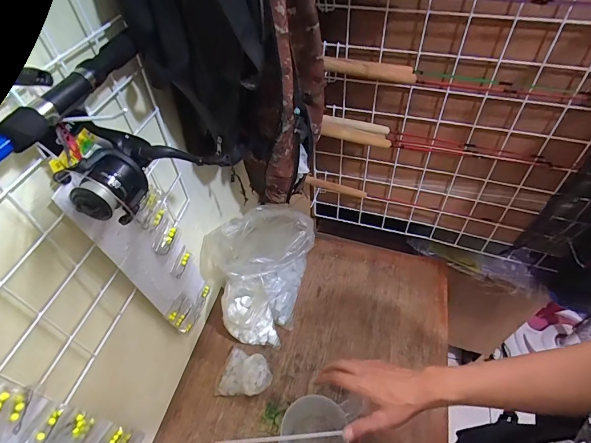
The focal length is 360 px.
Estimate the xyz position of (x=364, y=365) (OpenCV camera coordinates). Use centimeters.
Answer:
(10.6, 22.1, 54.9)

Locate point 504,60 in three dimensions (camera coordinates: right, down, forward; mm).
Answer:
(312, -241, 532)

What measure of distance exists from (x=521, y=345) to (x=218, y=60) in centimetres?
154.5

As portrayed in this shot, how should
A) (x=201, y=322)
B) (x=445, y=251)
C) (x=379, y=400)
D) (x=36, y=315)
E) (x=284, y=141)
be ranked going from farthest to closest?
(x=445, y=251) → (x=201, y=322) → (x=284, y=141) → (x=379, y=400) → (x=36, y=315)

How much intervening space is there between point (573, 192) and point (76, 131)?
77.6 cm

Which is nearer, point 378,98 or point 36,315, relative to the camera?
point 36,315

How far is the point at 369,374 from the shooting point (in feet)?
1.743

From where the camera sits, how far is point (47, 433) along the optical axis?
34.6cm

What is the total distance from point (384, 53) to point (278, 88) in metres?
0.222

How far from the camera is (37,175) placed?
340 mm

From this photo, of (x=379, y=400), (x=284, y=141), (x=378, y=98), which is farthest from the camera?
(x=378, y=98)

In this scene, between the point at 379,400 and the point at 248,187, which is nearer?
the point at 379,400

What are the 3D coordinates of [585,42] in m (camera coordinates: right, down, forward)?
(0.391, -0.242, 0.481)

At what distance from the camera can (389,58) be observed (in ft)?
1.949

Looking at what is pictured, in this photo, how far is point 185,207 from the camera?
1.992 feet

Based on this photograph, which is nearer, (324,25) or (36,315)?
(36,315)

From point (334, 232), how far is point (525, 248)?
17.80 inches

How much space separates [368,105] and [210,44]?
38.5 centimetres

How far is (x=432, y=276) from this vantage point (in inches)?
31.72

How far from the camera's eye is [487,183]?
70.4cm

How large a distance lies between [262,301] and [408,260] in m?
0.375

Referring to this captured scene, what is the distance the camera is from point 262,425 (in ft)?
2.105

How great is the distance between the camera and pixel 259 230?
2.574 feet
